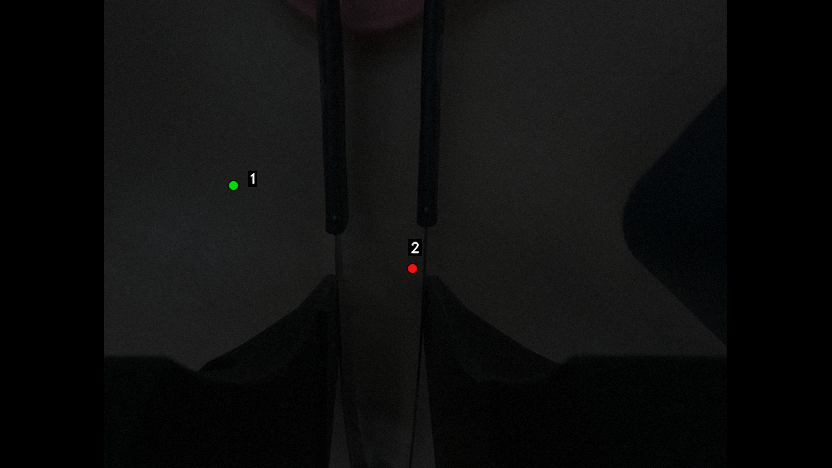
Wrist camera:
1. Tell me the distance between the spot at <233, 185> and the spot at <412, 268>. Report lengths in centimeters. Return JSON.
{"result_cm": 7}
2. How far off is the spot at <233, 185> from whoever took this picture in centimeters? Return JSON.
{"result_cm": 14}
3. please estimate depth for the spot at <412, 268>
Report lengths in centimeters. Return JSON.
{"result_cm": 16}
